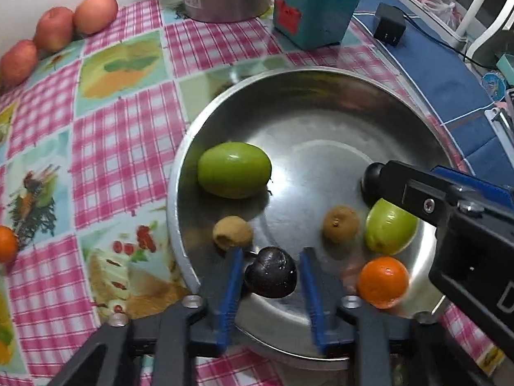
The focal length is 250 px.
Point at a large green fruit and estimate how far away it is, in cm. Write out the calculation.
Position in the image: (235, 169)
Endpoints: (196, 169), (271, 172)
Size in pixels = sqrt((271 - 196)^2 + (172 - 169)^2) = 75 px
Physical size ≈ 5.1 cm
Distance from the camera = focal length * physical size / size in pixels = 250 * 5.1 / 75 = 17.0 cm
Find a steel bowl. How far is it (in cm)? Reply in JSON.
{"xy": [182, 161], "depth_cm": 16.4}
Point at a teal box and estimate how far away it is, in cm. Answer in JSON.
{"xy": [316, 5], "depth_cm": 20.1}
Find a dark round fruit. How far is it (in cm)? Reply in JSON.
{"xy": [271, 272], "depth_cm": 11.7}
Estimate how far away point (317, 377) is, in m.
0.139
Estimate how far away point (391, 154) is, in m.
0.215
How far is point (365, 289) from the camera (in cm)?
15.2
